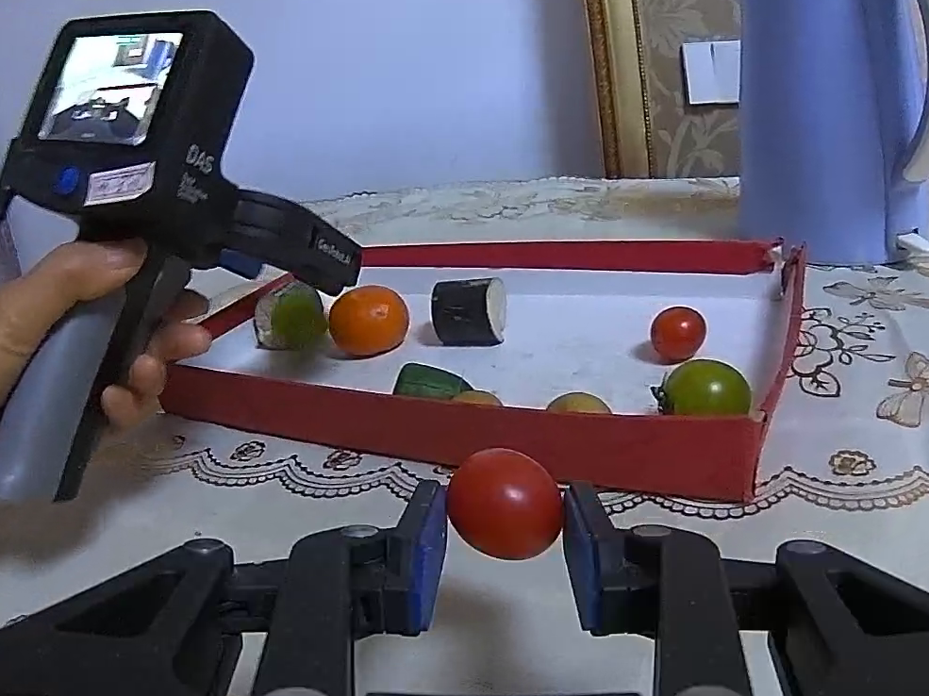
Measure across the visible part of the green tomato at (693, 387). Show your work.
Actual span ~ 3.6 cm
Opposite edges: (658, 387), (750, 387)
Apparent span = 750 - 658 = 92 px
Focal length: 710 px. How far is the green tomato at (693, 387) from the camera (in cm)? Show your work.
Distance from the camera = focal length * actual span / apparent span = 710 * 3.6 / 92 = 27.8 cm
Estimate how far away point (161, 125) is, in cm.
21.6
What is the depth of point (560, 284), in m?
0.436
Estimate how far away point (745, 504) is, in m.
0.234
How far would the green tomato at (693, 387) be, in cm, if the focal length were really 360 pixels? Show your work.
Distance from the camera = focal length * actual span / apparent span = 360 * 3.6 / 92 = 14.1 cm
